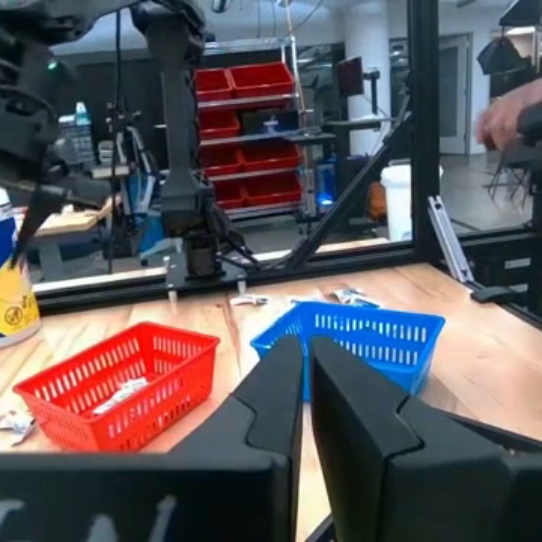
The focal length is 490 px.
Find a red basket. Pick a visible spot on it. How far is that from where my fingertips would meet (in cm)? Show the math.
Where the fingertips would meet: pixel (308, 360), depth ≈ 11.0 cm
Red basket: pixel (166, 354), depth ≈ 50.3 cm
Ahead = object depth − fingertip depth = 50.3 − 11.0 = 39.3 cm
Right of the fingertips ≈ -11.0 cm
Down from the fingertips ≈ 6.2 cm
Distance = √(ahead² + right² + down²) = √(39.3² + (-11.0)² + 6.2²) = 41.3 cm
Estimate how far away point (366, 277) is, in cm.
76.4
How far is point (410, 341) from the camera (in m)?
0.47
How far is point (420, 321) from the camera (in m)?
0.46
